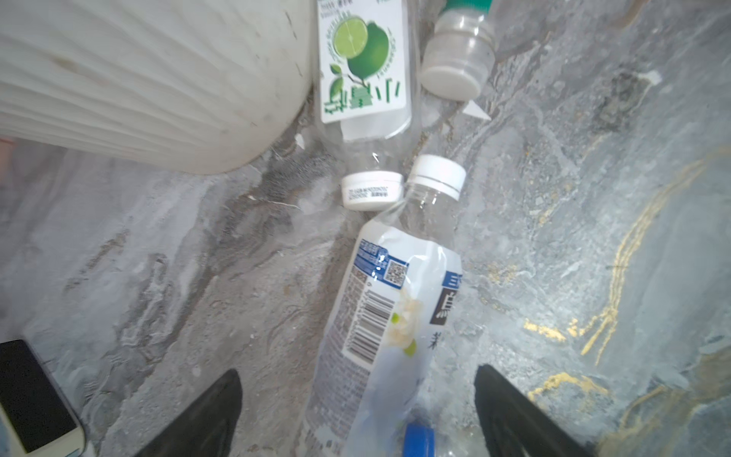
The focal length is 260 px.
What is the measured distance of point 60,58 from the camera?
9.4 cm

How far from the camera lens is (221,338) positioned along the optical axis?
0.229 meters

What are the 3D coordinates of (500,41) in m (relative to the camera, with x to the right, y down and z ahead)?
(0.094, -0.120, 0.169)

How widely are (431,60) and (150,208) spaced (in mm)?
280

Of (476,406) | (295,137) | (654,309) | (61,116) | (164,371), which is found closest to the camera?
(476,406)

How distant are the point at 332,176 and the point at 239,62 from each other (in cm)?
8.8

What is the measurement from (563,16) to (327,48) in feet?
0.485

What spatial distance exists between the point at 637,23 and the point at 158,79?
261mm

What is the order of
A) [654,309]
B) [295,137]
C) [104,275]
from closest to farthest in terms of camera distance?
[654,309] < [295,137] < [104,275]

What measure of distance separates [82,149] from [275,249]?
0.126m

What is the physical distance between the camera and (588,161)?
0.155 meters

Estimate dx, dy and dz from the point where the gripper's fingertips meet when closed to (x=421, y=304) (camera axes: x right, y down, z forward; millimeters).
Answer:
(31, -20, 29)

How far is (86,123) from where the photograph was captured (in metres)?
0.123

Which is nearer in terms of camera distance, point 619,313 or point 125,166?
point 619,313

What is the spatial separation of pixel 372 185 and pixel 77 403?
402mm

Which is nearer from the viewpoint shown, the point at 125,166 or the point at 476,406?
the point at 476,406

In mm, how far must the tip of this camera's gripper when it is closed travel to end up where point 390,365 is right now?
36

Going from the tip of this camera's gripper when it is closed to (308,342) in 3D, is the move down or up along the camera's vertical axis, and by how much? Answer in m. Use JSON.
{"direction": "down", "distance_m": 0.029}

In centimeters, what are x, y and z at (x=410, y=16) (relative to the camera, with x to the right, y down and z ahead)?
(3.0, -11.9, 14.8)

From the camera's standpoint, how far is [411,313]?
0.123 m

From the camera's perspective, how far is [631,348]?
0.147 meters

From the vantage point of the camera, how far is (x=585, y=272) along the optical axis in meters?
0.154

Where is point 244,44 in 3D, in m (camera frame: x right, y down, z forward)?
(-0.061, -0.096, 0.138)

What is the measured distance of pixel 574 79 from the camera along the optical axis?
15.7 centimetres

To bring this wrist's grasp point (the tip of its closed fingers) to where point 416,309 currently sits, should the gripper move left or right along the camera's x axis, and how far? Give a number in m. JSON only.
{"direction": "right", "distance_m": 0.029}

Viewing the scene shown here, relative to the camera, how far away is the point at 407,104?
0.472 feet

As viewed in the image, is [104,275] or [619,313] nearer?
[619,313]
